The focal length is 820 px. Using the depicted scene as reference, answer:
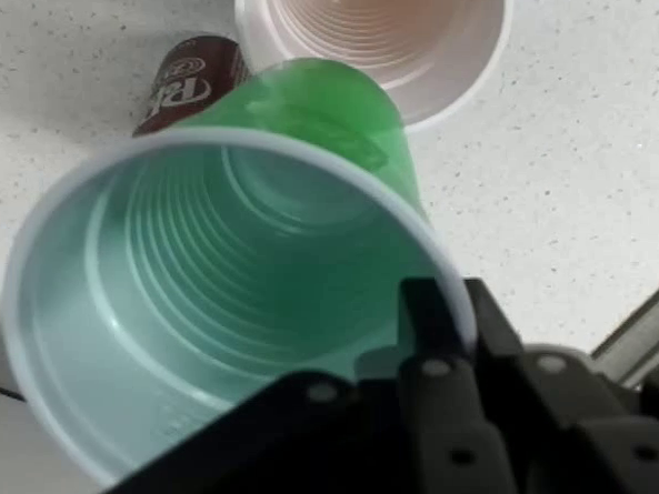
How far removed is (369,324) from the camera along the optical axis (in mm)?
207

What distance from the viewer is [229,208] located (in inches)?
9.11

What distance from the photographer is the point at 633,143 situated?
1.459 feet

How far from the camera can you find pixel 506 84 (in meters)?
0.425

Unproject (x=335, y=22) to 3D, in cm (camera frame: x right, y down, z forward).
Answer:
(0.2, -9.3, 33.9)

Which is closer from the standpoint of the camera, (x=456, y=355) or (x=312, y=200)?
(x=456, y=355)

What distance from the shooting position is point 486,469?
0.096 m

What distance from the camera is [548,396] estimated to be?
0.393 ft

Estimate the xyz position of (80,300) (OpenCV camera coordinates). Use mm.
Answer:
(-54, 11, 173)

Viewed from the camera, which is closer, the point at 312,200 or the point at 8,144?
the point at 312,200

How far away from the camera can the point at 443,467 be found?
0.096m

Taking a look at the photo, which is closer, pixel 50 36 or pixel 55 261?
pixel 55 261

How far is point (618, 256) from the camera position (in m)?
0.489

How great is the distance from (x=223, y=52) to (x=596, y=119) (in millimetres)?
198

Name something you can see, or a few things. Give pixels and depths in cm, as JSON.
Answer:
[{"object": "green cup", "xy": [203, 268], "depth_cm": 21.3}]

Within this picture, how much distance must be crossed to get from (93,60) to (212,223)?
239 mm

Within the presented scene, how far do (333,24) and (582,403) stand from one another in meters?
0.249

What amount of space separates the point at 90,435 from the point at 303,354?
0.199ft
